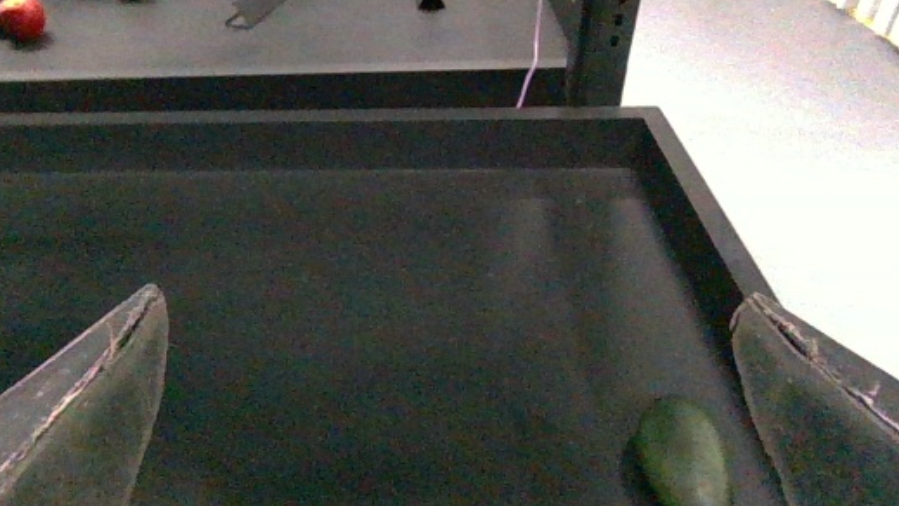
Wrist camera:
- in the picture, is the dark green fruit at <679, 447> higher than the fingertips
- no
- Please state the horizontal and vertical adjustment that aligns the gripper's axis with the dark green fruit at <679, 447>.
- 18.5 centimetres to the right, 33.1 centimetres down
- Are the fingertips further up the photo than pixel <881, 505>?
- yes
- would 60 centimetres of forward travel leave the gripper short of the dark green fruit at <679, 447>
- no
